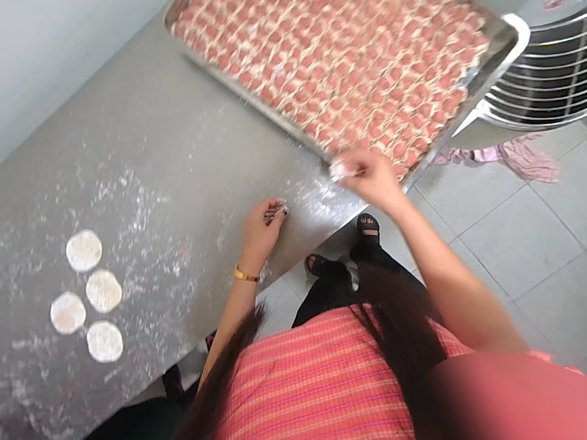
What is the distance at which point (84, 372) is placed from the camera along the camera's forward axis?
59.0cm

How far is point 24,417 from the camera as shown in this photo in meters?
0.606

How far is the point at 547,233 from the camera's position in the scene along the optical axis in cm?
127.1

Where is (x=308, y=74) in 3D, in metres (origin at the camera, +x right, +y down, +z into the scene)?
(0.029, -0.281, 0.508)

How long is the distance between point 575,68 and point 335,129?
554 millimetres

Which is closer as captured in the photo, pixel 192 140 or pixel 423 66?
pixel 423 66

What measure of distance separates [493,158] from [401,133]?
106.3cm

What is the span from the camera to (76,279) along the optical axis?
0.594 metres

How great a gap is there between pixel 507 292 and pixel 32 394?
176.3 cm

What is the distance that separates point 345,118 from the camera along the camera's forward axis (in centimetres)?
50.9

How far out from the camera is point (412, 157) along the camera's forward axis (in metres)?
0.487

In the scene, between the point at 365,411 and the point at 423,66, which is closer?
the point at 365,411

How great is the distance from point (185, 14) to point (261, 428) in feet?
2.242

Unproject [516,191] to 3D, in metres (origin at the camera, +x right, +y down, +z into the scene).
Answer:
(1.059, -0.137, 1.253)

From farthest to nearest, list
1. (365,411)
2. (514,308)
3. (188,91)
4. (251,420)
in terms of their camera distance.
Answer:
(514,308), (188,91), (251,420), (365,411)

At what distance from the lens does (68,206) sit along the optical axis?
0.594 metres

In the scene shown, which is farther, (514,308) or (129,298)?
(514,308)

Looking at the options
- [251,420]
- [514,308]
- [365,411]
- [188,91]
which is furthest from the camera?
[514,308]

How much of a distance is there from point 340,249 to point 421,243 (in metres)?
0.974

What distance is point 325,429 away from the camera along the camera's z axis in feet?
0.626

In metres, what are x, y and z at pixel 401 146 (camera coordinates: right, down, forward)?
(0.204, -0.140, 0.499)

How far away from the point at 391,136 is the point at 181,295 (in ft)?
1.768

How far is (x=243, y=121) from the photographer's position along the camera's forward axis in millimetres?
549
